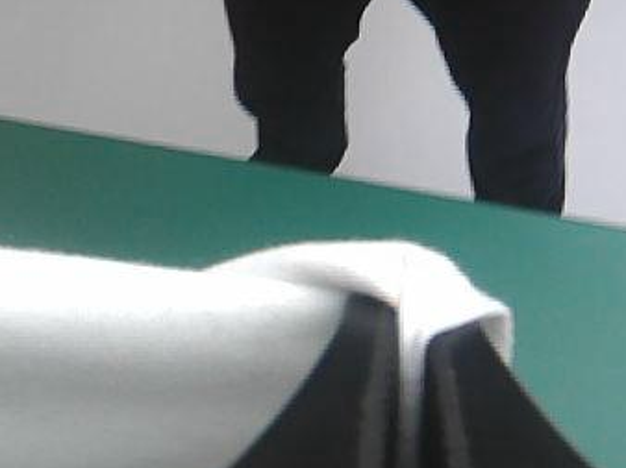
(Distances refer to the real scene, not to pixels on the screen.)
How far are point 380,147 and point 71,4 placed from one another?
0.81 meters

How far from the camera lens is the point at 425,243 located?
2.047 feet

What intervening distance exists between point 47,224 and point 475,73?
1.728ft

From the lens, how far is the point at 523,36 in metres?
0.92

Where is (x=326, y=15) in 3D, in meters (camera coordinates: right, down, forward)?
(0.014, -0.248, 1.025)

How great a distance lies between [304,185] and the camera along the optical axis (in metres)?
0.66

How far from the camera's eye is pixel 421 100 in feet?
5.65

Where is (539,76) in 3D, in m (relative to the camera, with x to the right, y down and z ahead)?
(0.251, -0.173, 0.985)

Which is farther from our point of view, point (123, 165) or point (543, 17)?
point (543, 17)

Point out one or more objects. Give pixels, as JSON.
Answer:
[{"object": "T-shirt", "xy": [32, 400]}]

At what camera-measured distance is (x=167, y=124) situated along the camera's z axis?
5.819ft

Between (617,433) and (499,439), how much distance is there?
493 mm

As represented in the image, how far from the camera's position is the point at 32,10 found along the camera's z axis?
1993mm

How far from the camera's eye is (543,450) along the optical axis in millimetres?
83

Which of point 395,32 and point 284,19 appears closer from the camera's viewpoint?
point 284,19

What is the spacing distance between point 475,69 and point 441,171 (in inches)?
25.03

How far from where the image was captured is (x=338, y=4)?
1.01m

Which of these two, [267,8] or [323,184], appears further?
[267,8]
